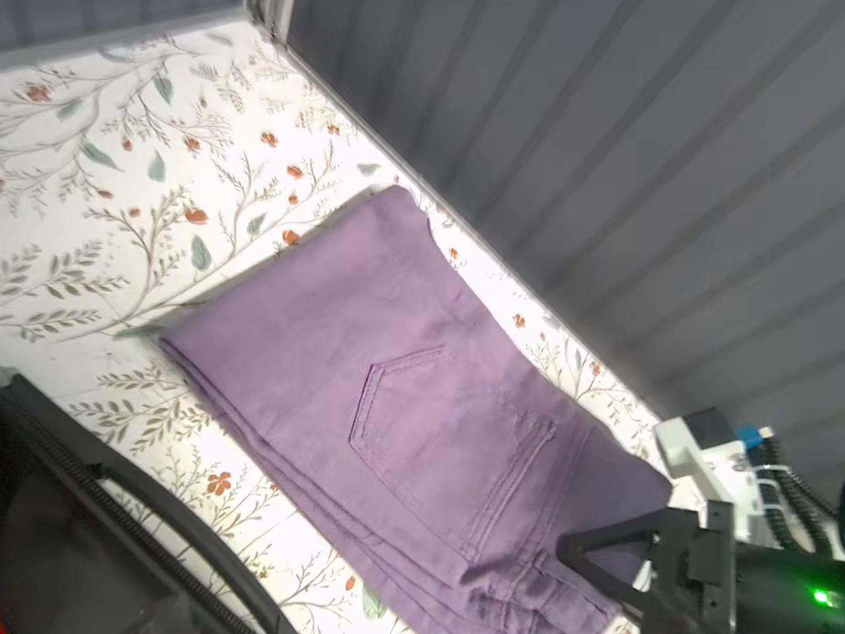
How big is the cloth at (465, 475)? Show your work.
Actual size ≈ 32.9 cm
Edges: (275, 264), (603, 628)
Apparent size = √((603 - 275)² + (628 - 264)²) = 490 px
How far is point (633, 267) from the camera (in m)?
0.493
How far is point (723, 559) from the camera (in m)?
0.245
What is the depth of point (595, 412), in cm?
46.0
